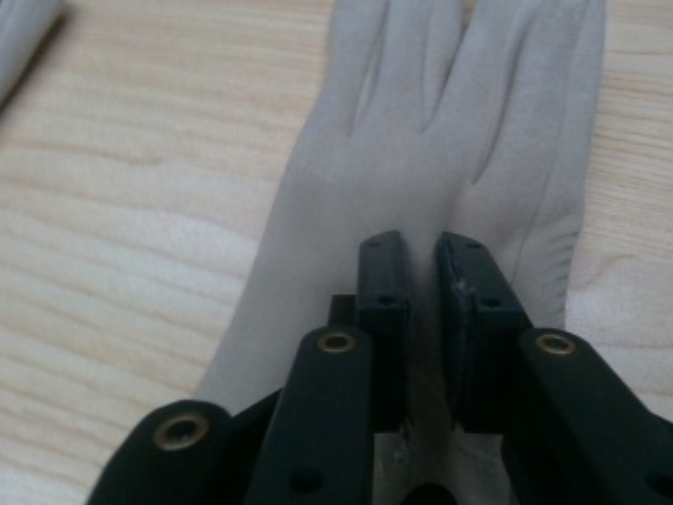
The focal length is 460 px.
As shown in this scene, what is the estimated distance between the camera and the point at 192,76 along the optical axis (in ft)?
0.517

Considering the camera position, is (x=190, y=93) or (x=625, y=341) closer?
(x=625, y=341)

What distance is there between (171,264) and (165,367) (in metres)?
0.028

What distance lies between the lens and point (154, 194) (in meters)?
0.136

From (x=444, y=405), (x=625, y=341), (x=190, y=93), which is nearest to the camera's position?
(x=444, y=405)

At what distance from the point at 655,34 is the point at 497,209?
120 mm

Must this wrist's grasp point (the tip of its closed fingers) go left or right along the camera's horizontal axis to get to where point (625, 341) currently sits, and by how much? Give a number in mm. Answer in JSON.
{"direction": "right", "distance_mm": 52}

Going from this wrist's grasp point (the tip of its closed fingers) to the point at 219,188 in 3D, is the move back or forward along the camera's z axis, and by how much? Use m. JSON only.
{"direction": "forward", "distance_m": 0.024}

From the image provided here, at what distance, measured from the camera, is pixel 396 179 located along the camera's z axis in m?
0.104

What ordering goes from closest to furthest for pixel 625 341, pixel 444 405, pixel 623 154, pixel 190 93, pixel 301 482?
pixel 301 482 → pixel 444 405 → pixel 625 341 → pixel 623 154 → pixel 190 93

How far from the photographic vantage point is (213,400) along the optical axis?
93mm

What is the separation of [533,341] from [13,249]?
134 millimetres

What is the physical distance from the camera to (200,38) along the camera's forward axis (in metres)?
0.166

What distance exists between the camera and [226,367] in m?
0.096

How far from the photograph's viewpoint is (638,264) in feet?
0.377

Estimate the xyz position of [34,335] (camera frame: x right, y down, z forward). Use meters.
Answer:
(-0.074, 0.021, 0.119)

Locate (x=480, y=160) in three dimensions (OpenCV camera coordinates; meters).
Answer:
(0.034, -0.021, 0.105)

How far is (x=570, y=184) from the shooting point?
9.9 cm

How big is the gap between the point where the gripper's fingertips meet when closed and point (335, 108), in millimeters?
50

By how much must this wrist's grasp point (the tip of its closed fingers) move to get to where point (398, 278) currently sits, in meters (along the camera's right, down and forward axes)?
(-0.007, -0.002, -0.031)

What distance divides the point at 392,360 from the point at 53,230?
10.8 cm

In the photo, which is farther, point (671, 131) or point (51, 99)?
point (51, 99)

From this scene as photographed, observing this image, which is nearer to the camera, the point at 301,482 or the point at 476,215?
the point at 301,482

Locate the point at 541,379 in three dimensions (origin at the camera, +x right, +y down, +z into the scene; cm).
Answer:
(2.8, 1.7, 5.9)

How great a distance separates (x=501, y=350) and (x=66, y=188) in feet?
0.426

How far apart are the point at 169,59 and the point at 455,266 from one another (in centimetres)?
13.1

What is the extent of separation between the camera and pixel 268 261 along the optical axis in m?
0.103
